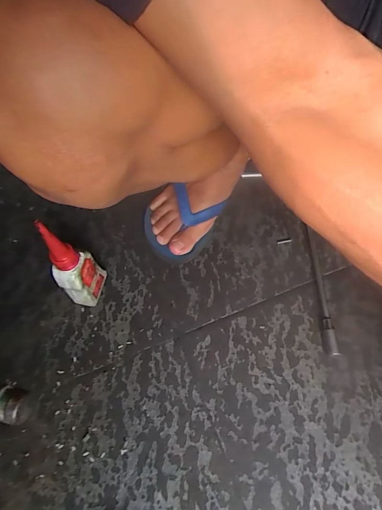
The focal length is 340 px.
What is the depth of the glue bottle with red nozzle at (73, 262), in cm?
42.6
